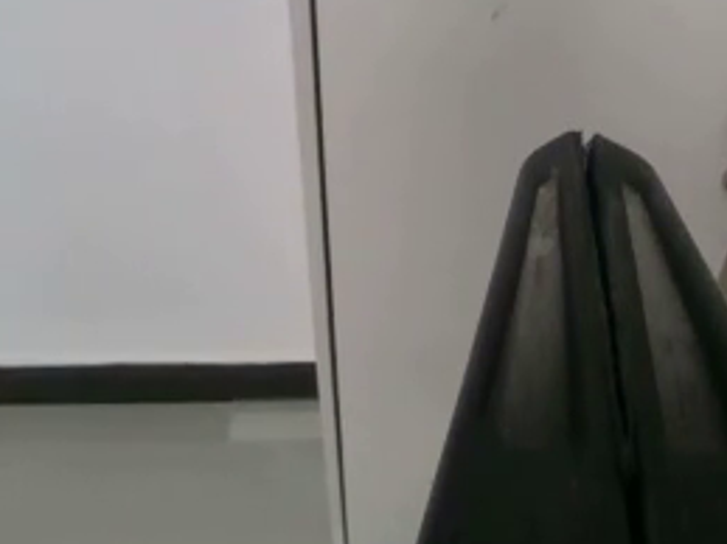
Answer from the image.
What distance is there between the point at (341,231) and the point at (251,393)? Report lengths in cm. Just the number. 66.7
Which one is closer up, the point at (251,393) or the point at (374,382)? point at (374,382)
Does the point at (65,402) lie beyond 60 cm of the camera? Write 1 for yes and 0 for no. 1
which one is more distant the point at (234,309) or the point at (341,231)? point at (234,309)
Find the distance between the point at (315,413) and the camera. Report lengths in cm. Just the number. 115.0
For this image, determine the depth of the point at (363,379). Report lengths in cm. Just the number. 63.1
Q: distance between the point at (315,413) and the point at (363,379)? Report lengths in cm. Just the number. 53.2
